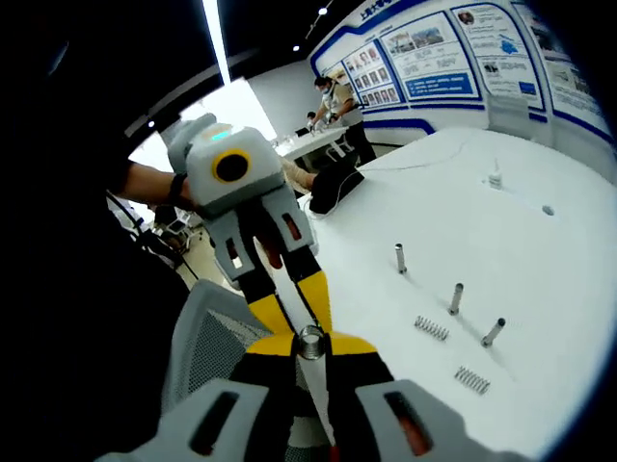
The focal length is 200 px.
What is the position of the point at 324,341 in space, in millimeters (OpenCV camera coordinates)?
(7, 59, 106)

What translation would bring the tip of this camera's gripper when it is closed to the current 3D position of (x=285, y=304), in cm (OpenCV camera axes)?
(-5.4, 6.5, 24.6)

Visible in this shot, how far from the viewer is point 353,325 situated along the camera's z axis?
0.281 metres

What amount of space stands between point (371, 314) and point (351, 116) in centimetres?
231.0

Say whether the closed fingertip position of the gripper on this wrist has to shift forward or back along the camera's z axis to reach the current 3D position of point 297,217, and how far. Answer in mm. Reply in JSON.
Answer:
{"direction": "forward", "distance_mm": 34}

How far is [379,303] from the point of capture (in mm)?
293

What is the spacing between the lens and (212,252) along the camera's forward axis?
9.065 feet

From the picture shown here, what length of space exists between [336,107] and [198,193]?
238.3 cm

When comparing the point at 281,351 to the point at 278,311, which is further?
the point at 278,311

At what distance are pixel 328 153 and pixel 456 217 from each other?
1976 millimetres

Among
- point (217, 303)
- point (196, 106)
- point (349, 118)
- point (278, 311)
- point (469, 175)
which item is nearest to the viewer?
point (278, 311)

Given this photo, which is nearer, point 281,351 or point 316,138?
point 281,351

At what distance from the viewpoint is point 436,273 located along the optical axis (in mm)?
282

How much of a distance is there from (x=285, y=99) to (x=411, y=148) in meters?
3.960

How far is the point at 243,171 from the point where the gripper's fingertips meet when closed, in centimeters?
12.0

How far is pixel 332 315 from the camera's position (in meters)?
0.312

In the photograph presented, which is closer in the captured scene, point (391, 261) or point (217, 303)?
point (217, 303)

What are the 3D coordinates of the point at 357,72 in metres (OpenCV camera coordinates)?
(0.742, -2.743, 2.468)

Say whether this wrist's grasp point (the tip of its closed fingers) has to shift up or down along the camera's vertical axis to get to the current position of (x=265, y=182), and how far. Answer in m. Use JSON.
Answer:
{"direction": "up", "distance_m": 0.106}

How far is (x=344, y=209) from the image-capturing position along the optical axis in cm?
57.0

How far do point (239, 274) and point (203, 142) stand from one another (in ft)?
0.319

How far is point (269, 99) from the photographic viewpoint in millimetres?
3498

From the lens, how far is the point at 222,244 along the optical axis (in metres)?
0.148

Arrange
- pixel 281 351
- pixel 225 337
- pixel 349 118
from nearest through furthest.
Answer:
1. pixel 281 351
2. pixel 225 337
3. pixel 349 118

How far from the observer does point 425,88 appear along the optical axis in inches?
66.02

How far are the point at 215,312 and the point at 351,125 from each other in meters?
2.336

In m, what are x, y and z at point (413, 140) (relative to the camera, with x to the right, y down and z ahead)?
(1.535, -1.500, 2.561)
